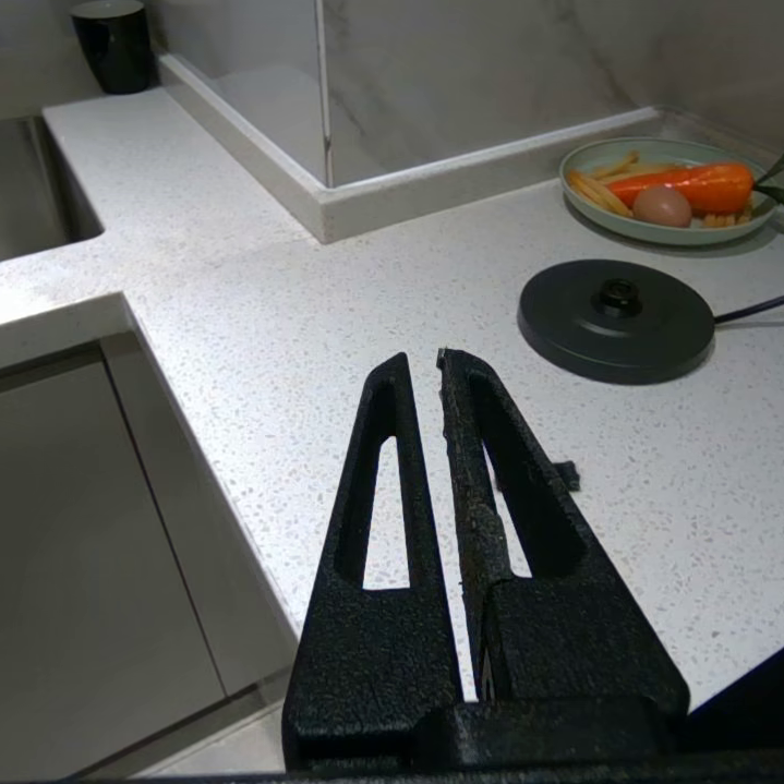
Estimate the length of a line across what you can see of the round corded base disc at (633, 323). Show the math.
Real size ≈ 13.5 cm
Edges: (519, 309), (713, 334)
Apparent size = sqrt((713 - 519)^2 + (334 - 309)^2) = 196 px
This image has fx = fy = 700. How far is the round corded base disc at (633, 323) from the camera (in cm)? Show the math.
Distance = focal length * real size / apparent size = 700 * 13.5 / 196 = 48.2 cm
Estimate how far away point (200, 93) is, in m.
0.803
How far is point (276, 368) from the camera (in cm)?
49.4
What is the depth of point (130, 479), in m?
0.718
